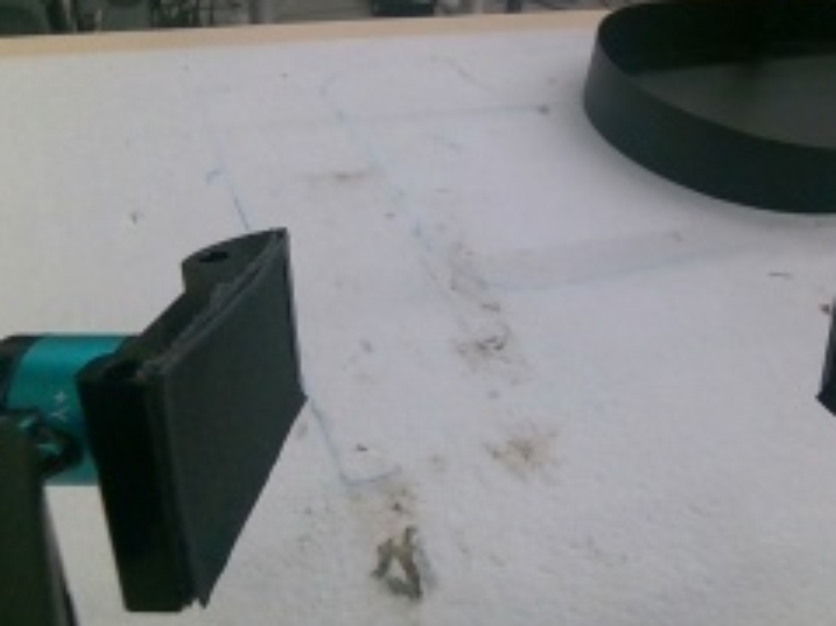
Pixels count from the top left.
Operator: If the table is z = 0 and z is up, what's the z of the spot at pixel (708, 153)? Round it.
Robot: It's 2 cm up.
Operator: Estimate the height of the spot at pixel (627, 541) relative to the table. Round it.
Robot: Its height is 0 cm.
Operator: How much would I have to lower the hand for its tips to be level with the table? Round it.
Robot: The tips are 8 cm up.
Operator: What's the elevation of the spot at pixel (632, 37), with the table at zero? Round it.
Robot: It's 2 cm up.
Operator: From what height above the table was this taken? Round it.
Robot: The camera is at 15 cm.
